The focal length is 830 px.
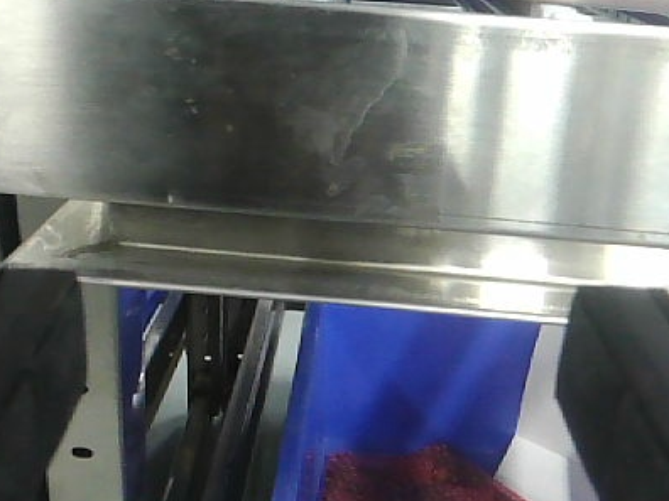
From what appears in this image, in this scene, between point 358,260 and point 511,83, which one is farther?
point 358,260

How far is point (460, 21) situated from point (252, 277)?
0.376ft

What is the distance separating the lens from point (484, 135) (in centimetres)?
25.1

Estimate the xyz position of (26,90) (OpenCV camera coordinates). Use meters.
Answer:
(-0.091, -0.047, 0.241)

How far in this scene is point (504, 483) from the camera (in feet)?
2.876

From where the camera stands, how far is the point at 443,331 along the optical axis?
2.684 ft

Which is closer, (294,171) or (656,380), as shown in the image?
(656,380)

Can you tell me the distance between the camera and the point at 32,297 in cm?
10.5

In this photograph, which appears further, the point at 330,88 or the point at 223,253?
the point at 223,253

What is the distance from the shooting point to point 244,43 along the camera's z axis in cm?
23.9

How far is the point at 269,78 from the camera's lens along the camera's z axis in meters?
0.243

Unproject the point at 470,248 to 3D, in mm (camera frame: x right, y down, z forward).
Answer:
(48, -1, 297)

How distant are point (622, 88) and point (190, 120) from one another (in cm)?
12.8

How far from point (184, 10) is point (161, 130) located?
37 millimetres

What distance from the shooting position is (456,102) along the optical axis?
0.247m

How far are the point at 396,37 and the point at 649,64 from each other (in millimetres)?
73

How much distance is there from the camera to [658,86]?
245 millimetres

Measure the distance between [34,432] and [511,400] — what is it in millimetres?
815

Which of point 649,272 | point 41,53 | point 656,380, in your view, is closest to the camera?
point 656,380

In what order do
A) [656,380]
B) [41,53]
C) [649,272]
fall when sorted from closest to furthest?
1. [656,380]
2. [41,53]
3. [649,272]

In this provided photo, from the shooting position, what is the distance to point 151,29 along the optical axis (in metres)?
0.237

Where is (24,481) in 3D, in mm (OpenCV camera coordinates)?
(-34, 25, 94)

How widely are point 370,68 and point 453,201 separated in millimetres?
49
